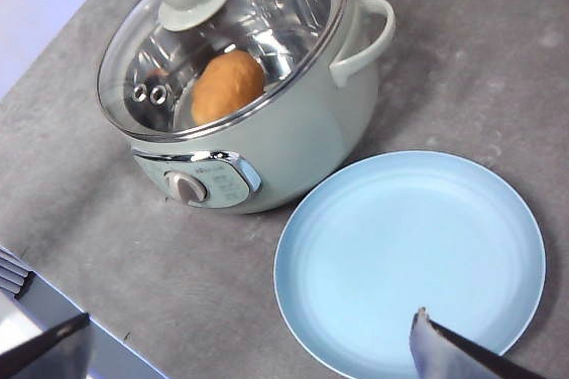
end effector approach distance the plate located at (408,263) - 22.1 centimetres
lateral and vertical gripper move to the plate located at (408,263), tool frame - right by 12.5 centimetres, down by 8.1 centimetres
